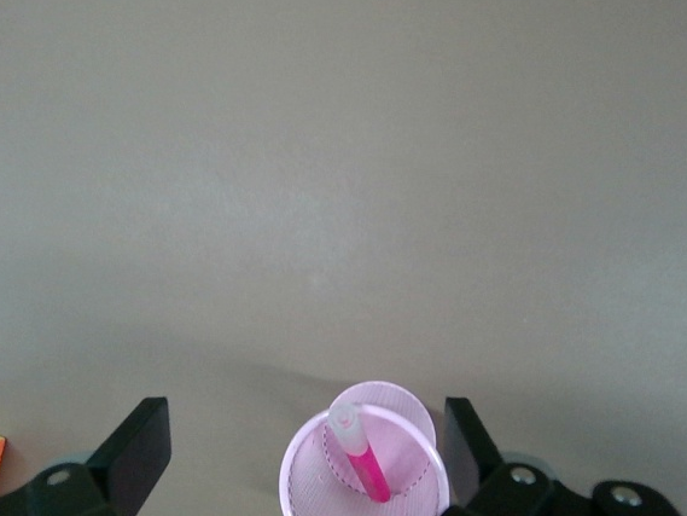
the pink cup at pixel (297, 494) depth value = 27 centimetres
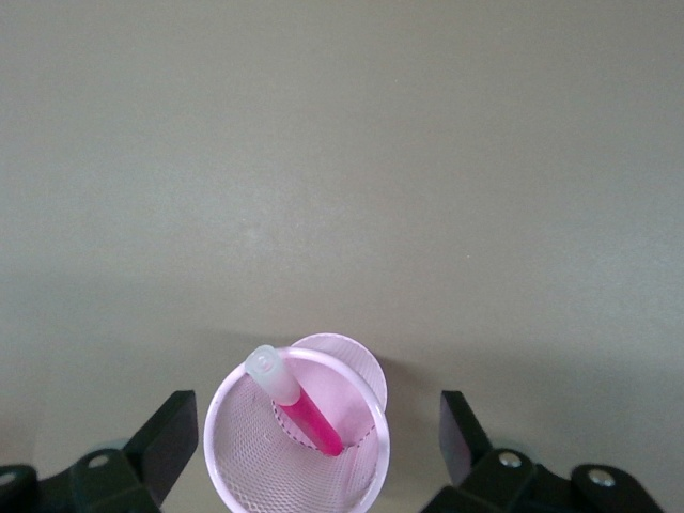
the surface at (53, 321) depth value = 32 centimetres
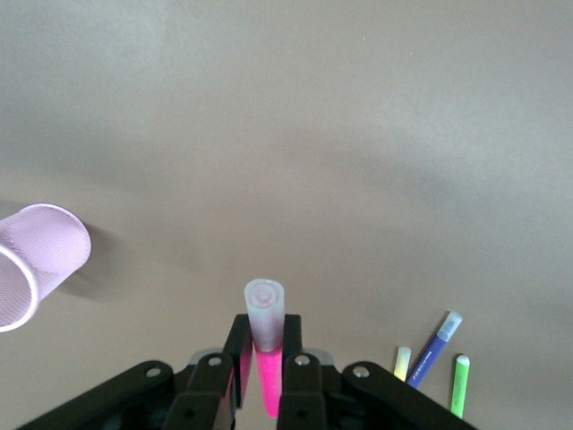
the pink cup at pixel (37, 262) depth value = 30 centimetres
